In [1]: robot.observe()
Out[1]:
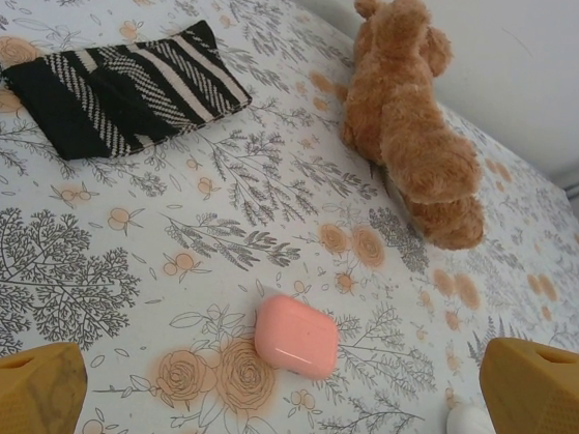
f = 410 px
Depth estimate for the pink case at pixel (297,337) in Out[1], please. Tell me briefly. Looks like 25.6 centimetres.
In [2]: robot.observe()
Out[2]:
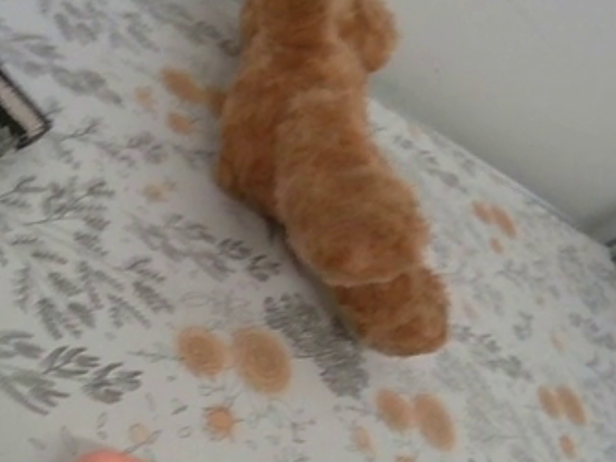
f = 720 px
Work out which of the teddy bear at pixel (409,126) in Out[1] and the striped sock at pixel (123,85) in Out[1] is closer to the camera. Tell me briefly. The striped sock sits closer.
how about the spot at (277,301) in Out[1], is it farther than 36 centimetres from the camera Nope
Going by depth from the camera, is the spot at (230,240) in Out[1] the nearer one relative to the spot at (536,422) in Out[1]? Nope
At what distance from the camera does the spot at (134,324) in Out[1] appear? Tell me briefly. Roughly 21.9 centimetres.
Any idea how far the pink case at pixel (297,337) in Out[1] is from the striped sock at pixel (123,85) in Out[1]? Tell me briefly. About 20.1 centimetres apart.
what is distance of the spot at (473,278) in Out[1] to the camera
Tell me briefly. Its depth is about 46.5 centimetres.
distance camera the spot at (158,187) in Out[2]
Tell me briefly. Close to 41.2 centimetres.
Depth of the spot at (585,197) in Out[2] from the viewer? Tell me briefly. That's 96.7 centimetres.
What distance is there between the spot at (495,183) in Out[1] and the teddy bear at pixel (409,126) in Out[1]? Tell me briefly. The distance is about 36.5 centimetres.
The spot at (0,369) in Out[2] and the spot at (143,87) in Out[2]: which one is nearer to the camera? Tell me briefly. Pretty sure it's the spot at (0,369) in Out[2].
